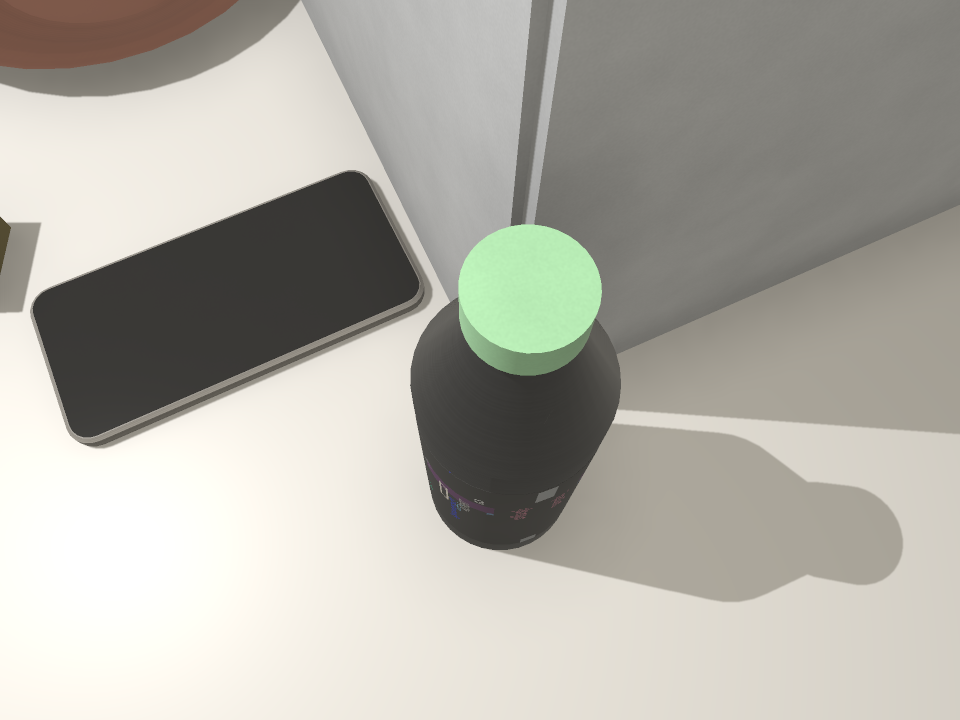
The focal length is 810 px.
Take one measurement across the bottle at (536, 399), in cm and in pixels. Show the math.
Actual span ≈ 5.5 cm
Edges: (422, 333), (603, 437)
Span in the image = sqrt((603 - 422)^2 + (437 - 333)^2) = 209 px
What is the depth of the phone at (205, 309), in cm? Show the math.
Actual span ≈ 16.0 cm
Edges: (50, 377), (396, 228)
Span in the image = sqrt((396 - 50)^2 + (377 - 228)^2) = 377 px
Depth = focal length * actual span / span in the image = 810 * 16.0 / 377 = 34.4 cm
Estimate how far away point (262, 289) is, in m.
0.36
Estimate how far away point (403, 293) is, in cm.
35.6
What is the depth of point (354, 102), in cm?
39.4
